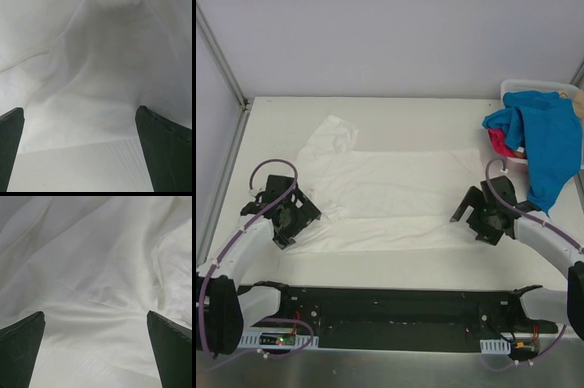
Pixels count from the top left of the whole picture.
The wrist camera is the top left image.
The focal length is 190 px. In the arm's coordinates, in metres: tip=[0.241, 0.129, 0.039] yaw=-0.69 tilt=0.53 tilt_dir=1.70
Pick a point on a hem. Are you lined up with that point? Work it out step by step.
Hem: pixel (101, 141)
Where the gripper would land: (88, 93)
Gap right in the image ~ 0.015 m
Gap up in the image ~ -0.054 m
Image right, in the arm's axes = (cos(yaw), sin(yaw)) = (cos(-0.69), sin(-0.69)) = (0.771, -0.637)
Image up, in the arm's axes = (-sin(yaw), cos(yaw)) = (0.637, 0.771)
Move = gap right * image right + gap up * image up = 0.015 * (0.771, -0.637) + (-0.054) * (0.637, 0.771) = (-0.023, -0.051) m
New position = tip + move = (0.241, 0.129) + (-0.023, -0.051) = (0.218, 0.078) m
Length of the move = sqrt((-0.023)**2 + (-0.051)**2) = 0.056 m
Lined up (within 0.02 m)? 0.056 >= 0.02, so no
